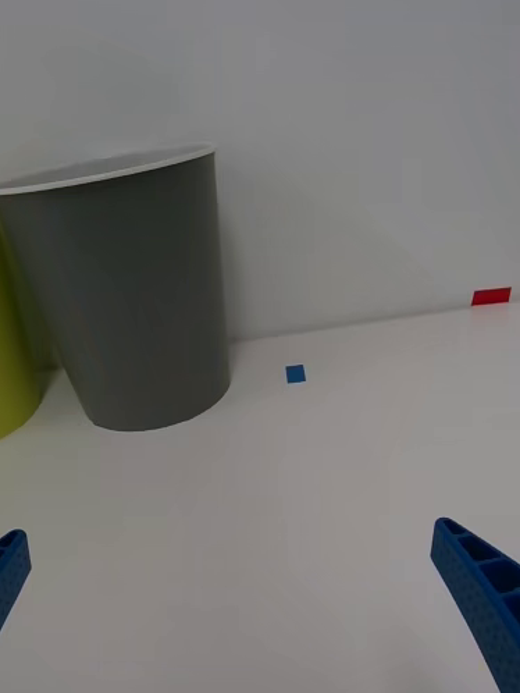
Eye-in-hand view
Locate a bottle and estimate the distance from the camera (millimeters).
This photo doesn't show any bottle.
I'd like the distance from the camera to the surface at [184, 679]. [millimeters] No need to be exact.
Its depth is about 272 millimeters.
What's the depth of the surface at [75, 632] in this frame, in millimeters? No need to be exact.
305 millimeters.
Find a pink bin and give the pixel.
I don't see any pink bin in this image.
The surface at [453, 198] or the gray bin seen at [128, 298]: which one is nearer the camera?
The gray bin seen at [128, 298] is nearer the lens.
